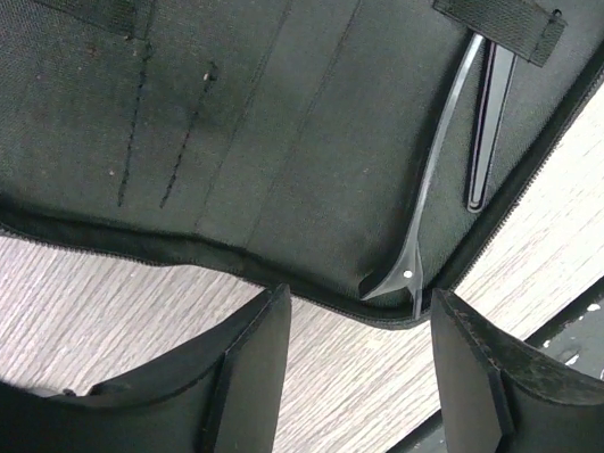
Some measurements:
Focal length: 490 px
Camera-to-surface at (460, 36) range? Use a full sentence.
The range from the camera to the surface at (460, 36) is 16.0 centimeters.
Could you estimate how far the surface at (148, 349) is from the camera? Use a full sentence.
In camera coordinates, the surface at (148, 349) has a depth of 23.5 centimeters.
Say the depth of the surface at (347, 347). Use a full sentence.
From the viewpoint of this photo, the surface at (347, 347) is 22.7 centimeters away.
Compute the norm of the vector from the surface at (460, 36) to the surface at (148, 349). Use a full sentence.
The segment joining the surface at (460, 36) and the surface at (148, 349) has a length of 18.7 centimeters.
